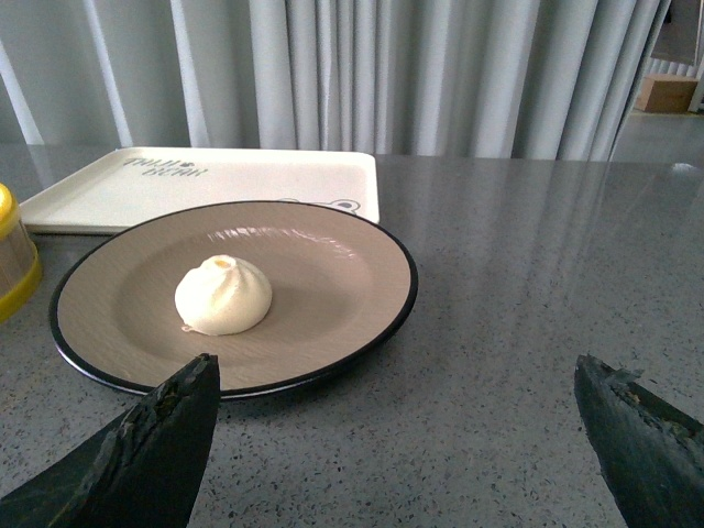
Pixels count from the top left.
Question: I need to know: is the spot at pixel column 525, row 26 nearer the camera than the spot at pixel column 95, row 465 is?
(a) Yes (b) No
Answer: b

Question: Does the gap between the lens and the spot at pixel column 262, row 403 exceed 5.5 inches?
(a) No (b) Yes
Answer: b

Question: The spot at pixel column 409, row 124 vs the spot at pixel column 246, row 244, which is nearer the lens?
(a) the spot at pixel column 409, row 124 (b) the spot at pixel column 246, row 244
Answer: b

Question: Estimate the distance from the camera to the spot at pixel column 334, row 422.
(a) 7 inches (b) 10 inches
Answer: b

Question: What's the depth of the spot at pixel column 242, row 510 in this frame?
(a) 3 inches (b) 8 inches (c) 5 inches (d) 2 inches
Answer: b

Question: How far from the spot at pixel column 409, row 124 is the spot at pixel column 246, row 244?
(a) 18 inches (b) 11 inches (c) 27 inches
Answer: a

